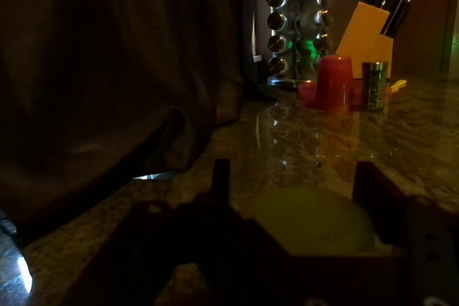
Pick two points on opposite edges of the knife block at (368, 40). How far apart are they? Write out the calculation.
Actual size ~ 14.2 cm
Opposite edges: (341, 39), (393, 42)
Size in the image = sqrt((393 - 341)**2 + (42 - 39)**2) = 52 px
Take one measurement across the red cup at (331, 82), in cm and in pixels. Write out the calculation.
Actual size ~ 6.9 cm
Opposite edges: (317, 81), (353, 85)
Size in the image = sqrt((353 - 317)**2 + (85 - 81)**2) = 36 px
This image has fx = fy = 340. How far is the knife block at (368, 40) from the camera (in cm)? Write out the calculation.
Distance from the camera = focal length * actual size / size in the image = 340 * 14.2 / 52 = 92.8 cm
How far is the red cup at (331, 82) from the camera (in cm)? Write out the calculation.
Distance from the camera = focal length * actual size / size in the image = 340 * 6.9 / 36 = 65.2 cm
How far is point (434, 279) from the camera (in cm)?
7.6
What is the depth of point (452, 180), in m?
0.343
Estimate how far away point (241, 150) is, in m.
0.476
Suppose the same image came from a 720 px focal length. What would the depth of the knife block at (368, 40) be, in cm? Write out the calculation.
Distance from the camera = focal length * actual size / size in the image = 720 * 14.2 / 52 = 196.6 cm
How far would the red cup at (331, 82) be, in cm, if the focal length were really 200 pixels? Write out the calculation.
Distance from the camera = focal length * actual size / size in the image = 200 * 6.9 / 36 = 38.3 cm
